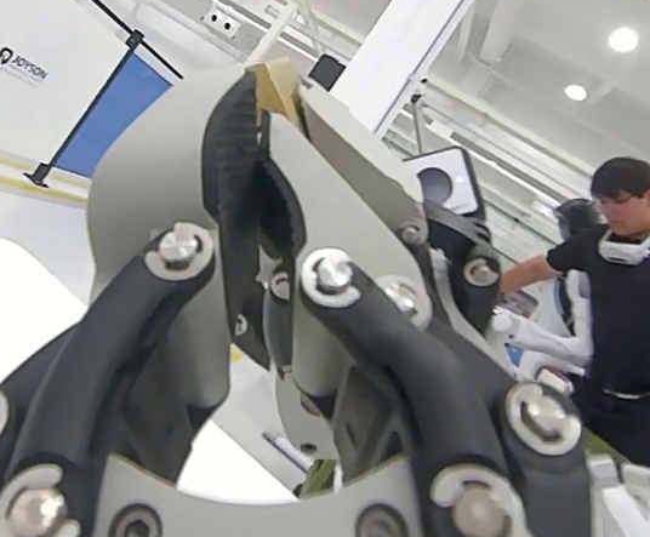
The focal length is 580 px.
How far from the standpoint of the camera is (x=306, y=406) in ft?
0.422

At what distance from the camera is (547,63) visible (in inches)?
251.35

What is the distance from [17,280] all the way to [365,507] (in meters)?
0.683

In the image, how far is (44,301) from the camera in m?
0.666

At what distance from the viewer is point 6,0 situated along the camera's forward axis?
244.7 centimetres

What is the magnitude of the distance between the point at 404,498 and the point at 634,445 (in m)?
1.911

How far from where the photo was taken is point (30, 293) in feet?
2.163

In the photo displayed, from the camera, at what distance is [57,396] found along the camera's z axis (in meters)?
0.085

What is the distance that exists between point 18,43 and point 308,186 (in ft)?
10.430

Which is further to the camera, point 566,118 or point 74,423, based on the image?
point 566,118

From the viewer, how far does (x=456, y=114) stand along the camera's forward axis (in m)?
6.950

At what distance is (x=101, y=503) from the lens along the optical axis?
0.079 metres

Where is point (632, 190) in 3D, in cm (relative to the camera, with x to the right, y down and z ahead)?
(94.1, -23.4, 182.0)

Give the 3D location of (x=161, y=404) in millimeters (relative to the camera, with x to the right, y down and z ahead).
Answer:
(-29, 24, 108)

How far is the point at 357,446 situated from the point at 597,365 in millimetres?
1910

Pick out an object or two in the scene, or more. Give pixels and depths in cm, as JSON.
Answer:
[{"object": "brass key", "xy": [278, 83], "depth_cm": 14.9}]
